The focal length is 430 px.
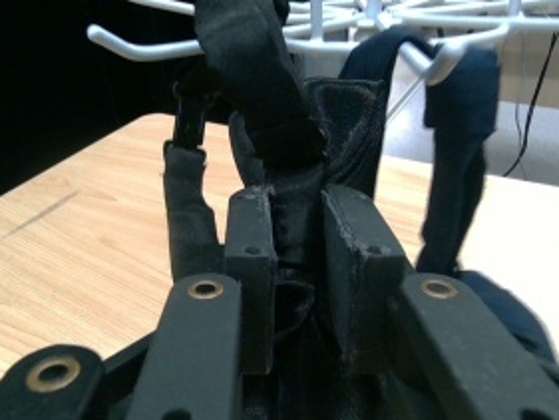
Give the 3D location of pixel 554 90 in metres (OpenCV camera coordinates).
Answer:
(0.796, -0.347, 1.275)

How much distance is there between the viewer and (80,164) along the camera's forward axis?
50.6 cm

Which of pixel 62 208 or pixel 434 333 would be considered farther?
pixel 62 208

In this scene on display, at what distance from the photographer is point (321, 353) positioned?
3.53 inches

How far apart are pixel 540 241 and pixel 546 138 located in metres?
1.746

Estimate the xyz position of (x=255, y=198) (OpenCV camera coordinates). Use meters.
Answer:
(-0.005, -0.003, 0.097)

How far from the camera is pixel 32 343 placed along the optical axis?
0.296 m

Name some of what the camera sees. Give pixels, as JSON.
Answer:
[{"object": "fabric", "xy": [259, 70]}, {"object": "white hook", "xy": [436, 68]}]

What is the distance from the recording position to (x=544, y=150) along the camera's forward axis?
174.6 cm

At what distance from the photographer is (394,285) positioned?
0.077 meters

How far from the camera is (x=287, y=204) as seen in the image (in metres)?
0.104

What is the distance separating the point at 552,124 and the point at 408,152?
0.681 m

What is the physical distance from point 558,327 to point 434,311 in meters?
0.279

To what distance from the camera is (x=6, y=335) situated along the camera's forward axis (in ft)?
0.993

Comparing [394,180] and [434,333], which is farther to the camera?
[394,180]

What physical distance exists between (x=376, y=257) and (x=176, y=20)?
1.477 meters

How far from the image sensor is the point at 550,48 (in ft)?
3.936

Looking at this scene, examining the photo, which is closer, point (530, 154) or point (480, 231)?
point (480, 231)
